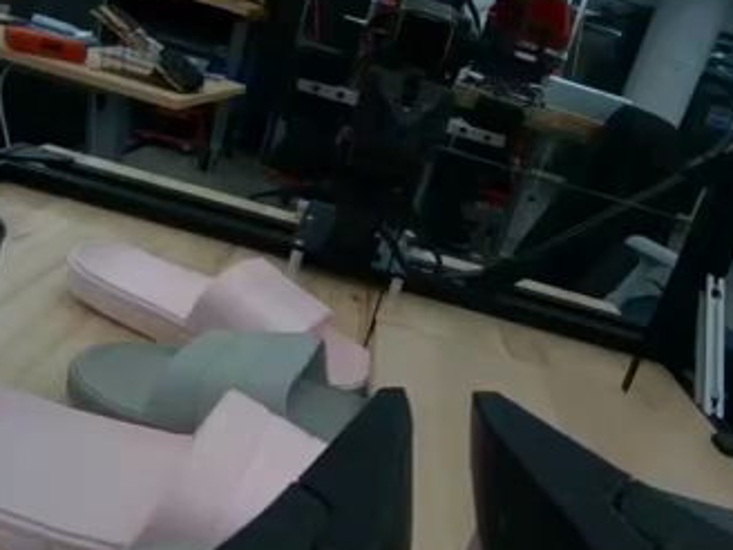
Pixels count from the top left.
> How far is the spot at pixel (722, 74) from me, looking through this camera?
4.74 metres
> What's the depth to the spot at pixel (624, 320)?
0.84 metres
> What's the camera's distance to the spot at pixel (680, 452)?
0.59 metres
